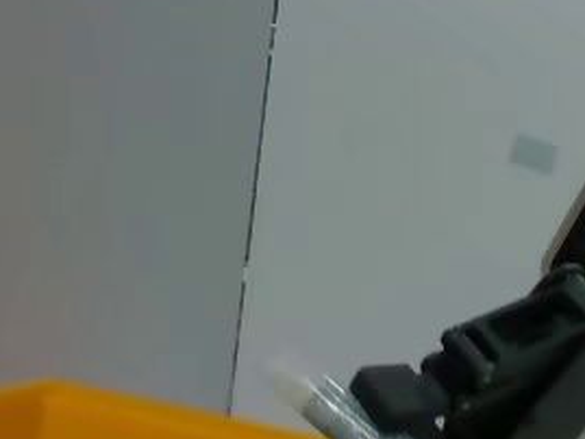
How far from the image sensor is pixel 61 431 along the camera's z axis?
613mm

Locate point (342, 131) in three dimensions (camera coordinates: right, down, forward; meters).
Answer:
(0.036, -0.064, 0.952)

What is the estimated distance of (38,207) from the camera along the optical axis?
2.380 feet

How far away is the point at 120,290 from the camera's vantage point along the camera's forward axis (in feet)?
2.672

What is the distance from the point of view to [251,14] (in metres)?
0.937

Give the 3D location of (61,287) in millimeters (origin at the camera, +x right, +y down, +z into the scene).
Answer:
(-131, 39, 755)

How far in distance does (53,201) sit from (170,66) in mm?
145

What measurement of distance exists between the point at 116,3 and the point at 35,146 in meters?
0.110

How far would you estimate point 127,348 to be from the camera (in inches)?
32.73

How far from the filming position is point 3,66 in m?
0.682

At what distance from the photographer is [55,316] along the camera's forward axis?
0.754 m

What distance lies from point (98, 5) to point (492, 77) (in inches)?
11.57

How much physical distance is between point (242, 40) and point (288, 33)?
0.052 meters

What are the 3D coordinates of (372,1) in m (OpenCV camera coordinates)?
(0.058, -0.157, 0.944)

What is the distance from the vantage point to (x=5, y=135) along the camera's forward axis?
0.691 meters

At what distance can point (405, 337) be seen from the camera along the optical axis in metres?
0.933

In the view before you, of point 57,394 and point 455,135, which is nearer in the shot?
point 57,394

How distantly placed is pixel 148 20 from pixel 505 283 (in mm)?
303

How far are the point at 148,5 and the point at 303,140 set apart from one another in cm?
19.7
